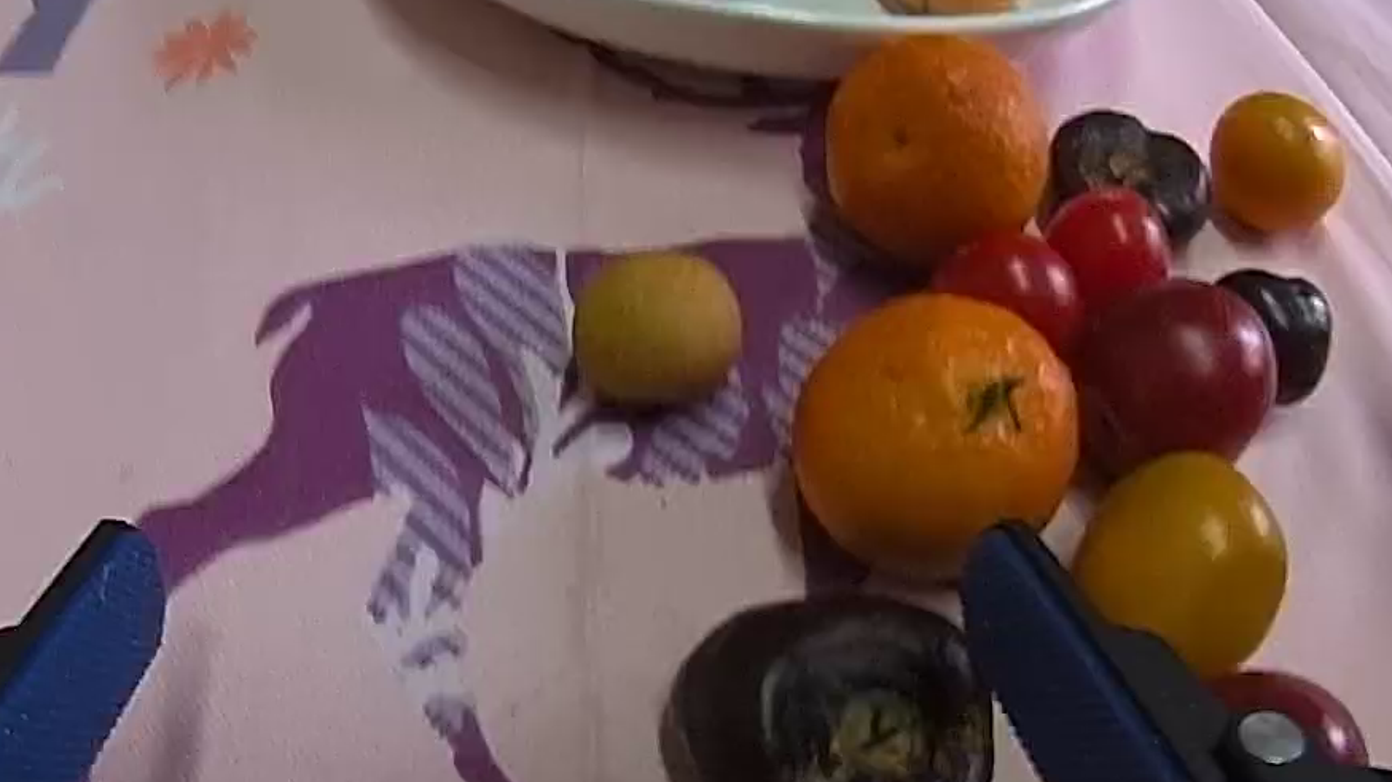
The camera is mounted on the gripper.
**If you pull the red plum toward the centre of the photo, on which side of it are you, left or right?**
left

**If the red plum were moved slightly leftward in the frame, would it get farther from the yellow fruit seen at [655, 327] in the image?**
no

